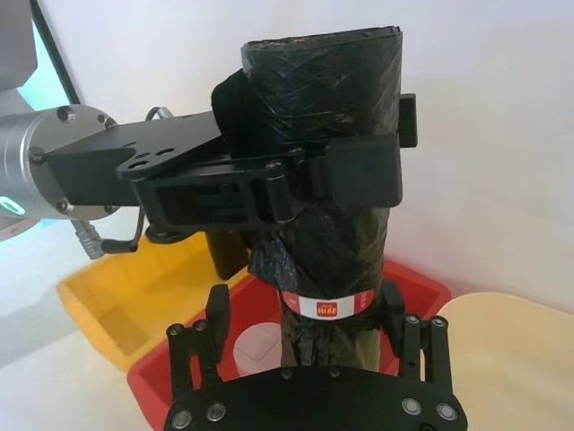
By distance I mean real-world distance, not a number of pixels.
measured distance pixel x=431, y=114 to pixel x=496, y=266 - 14.7 centimetres
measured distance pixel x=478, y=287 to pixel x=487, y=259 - 3.5 centimetres
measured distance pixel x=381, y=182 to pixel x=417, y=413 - 6.5 centimetres
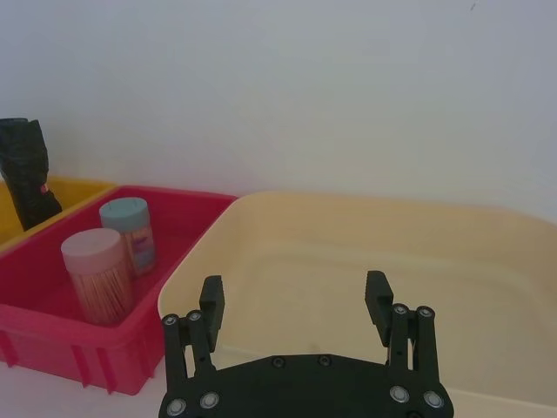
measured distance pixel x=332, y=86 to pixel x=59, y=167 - 41.8 centimetres
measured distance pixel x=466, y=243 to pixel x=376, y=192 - 11.9 centimetres
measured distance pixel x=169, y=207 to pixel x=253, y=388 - 38.5 centimetres
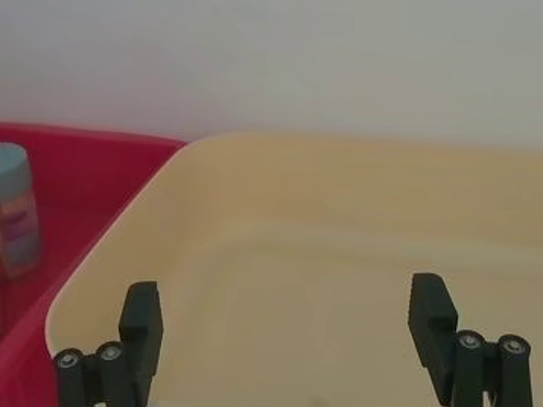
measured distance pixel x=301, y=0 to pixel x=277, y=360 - 23.1 centimetres
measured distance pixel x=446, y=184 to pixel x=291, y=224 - 11.4 centimetres
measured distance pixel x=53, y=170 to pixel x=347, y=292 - 24.1 centimetres
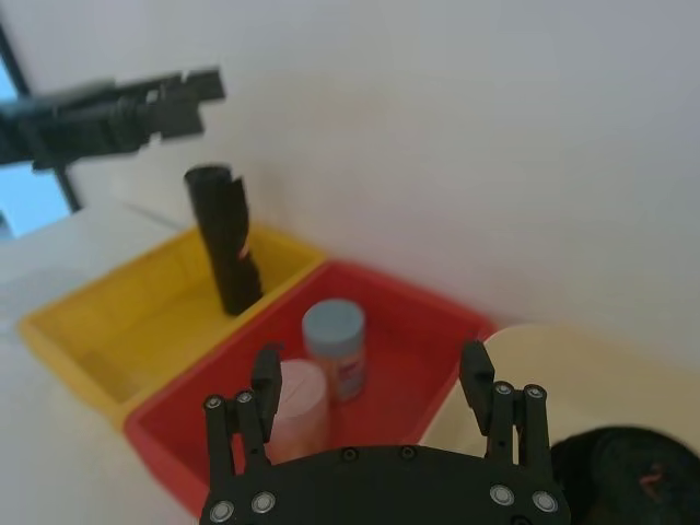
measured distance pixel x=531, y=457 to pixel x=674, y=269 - 23.9 centimetres
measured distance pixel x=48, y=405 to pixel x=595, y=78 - 51.6 centimetres
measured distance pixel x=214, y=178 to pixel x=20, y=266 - 39.7 centimetres
